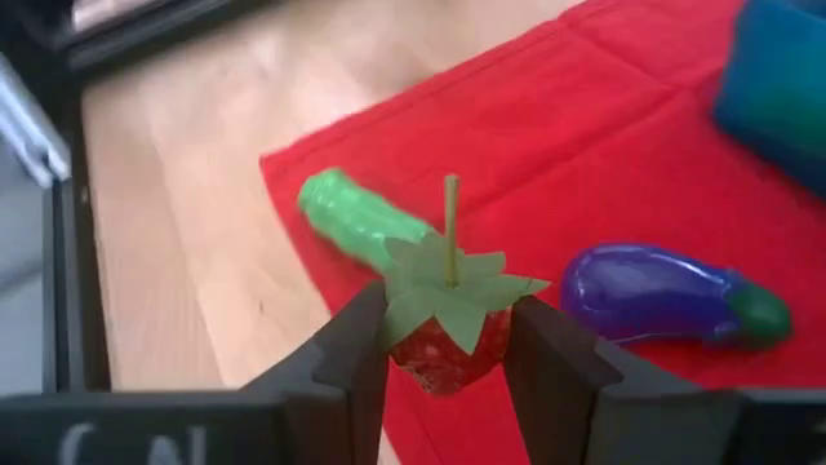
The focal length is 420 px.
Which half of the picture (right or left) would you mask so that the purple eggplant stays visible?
left
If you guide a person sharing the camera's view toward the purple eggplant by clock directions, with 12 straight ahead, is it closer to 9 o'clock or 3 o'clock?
3 o'clock
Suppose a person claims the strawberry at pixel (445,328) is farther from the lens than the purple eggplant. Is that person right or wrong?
wrong
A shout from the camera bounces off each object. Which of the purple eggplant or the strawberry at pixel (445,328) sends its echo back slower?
the purple eggplant
